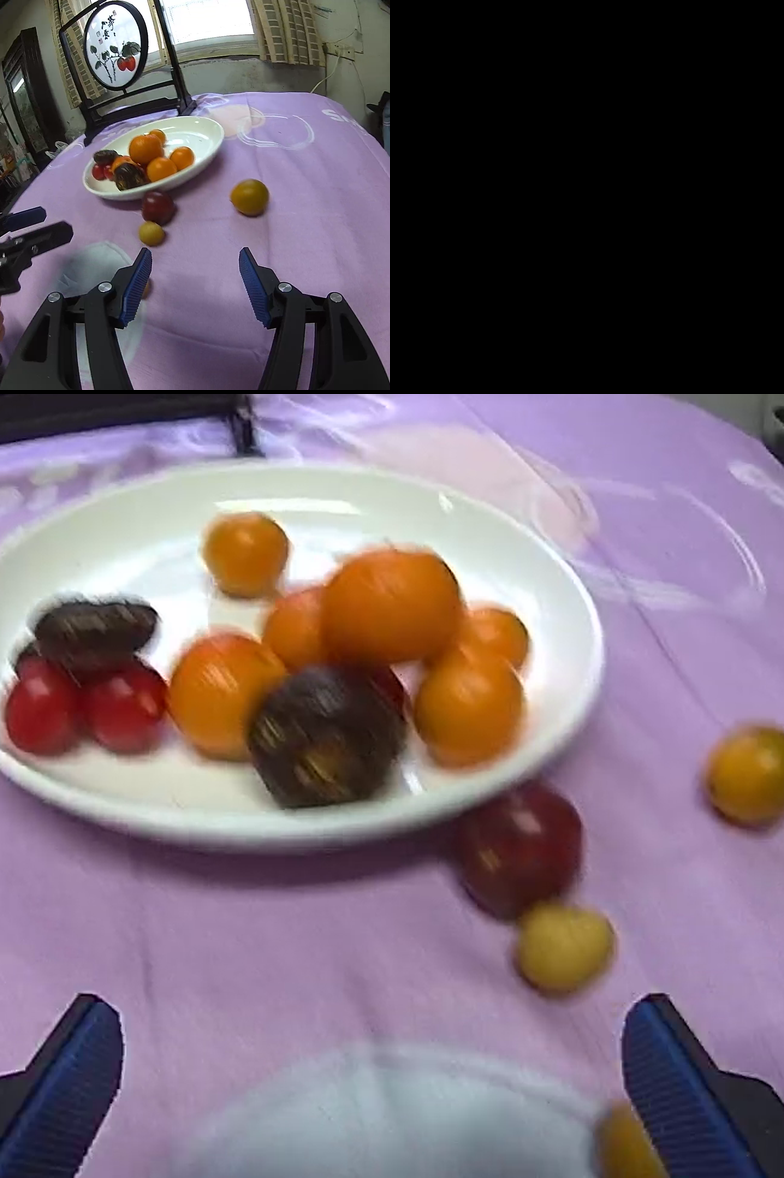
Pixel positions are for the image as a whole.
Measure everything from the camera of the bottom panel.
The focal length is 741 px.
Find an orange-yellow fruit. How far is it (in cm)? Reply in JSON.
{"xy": [755, 774], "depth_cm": 23.7}
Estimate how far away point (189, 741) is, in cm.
23.2
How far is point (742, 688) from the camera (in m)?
0.303
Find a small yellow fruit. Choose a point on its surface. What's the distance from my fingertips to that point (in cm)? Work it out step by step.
Where the fingertips would meet: pixel (368, 1005), depth ≈ 13.1 cm
Small yellow fruit: pixel (565, 944), depth ≈ 19.4 cm
Ahead = object depth - fingertip depth = 19.4 - 13.1 = 6.3 cm
Right of the fingertips ≈ 5.3 cm
Down from the fingertips ≈ 0.1 cm
Distance = sqrt(ahead^2 + right^2 + down^2) = sqrt(6.3^2 + 5.3^2 + 0.1^2) = 8.2 cm
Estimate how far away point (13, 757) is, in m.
0.217
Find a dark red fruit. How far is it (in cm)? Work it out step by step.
Pixel: (521, 847)
Edges: (461, 881), (582, 823)
Apparent size = sqrt((582 - 461)^2 + (881 - 823)^2) = 134 px
Actual size ≈ 3.9 cm
Depth = focal length * actual size / apparent size = 741 * 3.9 / 134 = 21.6 cm
